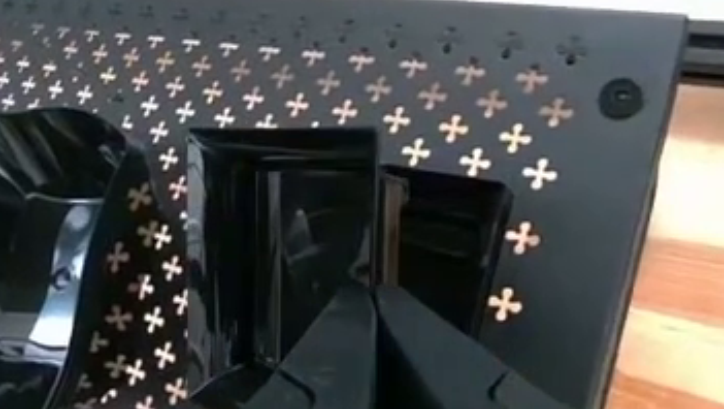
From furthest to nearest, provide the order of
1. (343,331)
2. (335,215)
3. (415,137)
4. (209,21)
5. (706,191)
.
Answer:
(706,191) → (209,21) → (415,137) → (335,215) → (343,331)

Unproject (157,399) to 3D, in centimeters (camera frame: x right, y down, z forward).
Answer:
(-5.7, 5.4, 18.2)

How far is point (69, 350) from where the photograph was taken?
172 millimetres

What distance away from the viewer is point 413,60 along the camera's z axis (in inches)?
7.18

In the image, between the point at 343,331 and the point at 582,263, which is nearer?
the point at 343,331

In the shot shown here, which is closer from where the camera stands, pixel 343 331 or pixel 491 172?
pixel 343 331

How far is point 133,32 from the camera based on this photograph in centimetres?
22.8

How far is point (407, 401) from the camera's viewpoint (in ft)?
0.264

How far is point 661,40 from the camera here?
158 mm

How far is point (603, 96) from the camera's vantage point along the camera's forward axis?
0.160 metres

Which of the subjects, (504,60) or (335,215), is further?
(504,60)

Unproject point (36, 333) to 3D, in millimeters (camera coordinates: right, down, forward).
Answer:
(-96, 38, 191)

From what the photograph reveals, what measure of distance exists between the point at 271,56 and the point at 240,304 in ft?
0.310

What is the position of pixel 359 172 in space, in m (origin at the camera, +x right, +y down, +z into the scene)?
(-0.001, -0.006, 0.128)

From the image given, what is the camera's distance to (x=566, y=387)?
0.480 ft

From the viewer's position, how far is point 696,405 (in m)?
0.252

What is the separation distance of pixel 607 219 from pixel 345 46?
3.39 inches

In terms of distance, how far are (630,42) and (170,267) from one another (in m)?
0.137

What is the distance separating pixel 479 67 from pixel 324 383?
122 mm

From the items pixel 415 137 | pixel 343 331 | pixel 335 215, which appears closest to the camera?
pixel 343 331

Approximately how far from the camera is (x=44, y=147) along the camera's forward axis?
0.196 meters

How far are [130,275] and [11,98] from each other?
0.102 meters

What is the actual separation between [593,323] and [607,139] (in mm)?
42
